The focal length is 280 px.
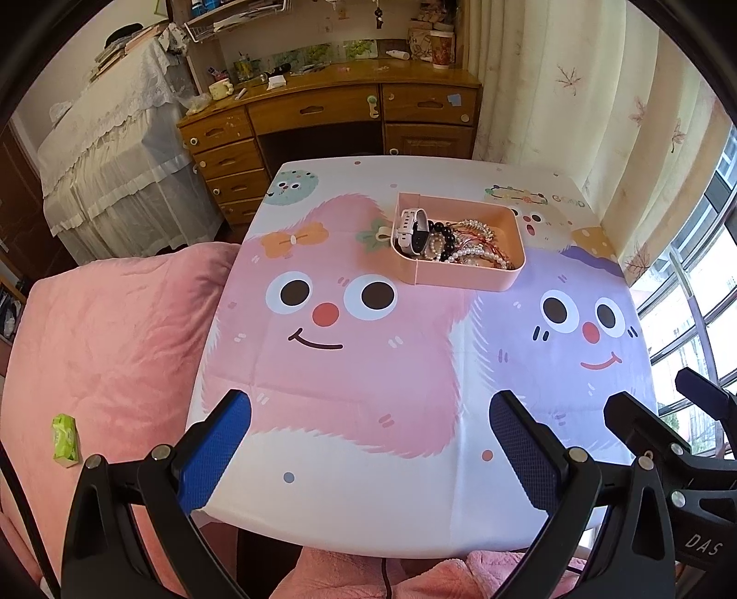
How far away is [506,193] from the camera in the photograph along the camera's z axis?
0.453 metres

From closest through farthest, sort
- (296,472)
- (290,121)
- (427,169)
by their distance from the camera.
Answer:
(296,472)
(427,169)
(290,121)

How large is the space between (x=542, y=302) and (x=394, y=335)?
21.4 centimetres

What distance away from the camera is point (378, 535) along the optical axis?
22.7 cm

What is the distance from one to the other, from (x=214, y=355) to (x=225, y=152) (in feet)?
3.400

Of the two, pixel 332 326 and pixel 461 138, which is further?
pixel 461 138

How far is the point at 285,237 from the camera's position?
1.433 ft

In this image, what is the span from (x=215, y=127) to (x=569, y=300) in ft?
4.139

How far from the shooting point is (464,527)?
0.221 meters

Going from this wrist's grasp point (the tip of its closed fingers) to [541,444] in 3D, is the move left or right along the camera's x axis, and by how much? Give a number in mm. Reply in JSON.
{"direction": "right", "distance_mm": 55}

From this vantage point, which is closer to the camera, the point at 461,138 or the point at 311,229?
the point at 311,229

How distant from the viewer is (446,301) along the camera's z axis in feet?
1.157

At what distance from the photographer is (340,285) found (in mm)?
379

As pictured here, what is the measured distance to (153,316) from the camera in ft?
1.763

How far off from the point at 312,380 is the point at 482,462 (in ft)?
0.696

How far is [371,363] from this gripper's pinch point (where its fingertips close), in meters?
0.194

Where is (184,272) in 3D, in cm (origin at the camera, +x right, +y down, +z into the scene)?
(-45.2, -10.0, 59.1)

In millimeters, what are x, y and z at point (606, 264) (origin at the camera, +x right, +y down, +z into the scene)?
(419, -85, 359)

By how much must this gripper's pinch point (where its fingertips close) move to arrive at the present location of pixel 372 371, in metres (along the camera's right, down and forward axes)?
(0.007, 0.032, 0.187)

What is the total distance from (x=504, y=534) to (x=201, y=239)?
1602 millimetres

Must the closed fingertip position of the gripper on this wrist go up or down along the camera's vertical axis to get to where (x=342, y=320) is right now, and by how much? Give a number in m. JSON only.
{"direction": "up", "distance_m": 0.026}

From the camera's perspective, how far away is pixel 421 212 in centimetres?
37.8

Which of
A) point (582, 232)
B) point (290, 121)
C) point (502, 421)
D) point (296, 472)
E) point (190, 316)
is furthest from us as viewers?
point (290, 121)

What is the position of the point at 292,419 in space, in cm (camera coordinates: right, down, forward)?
(-8.4, 12.1, 29.7)

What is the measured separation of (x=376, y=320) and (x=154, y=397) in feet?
1.642

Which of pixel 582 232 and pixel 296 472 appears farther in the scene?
pixel 582 232

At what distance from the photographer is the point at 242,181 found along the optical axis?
1.101m
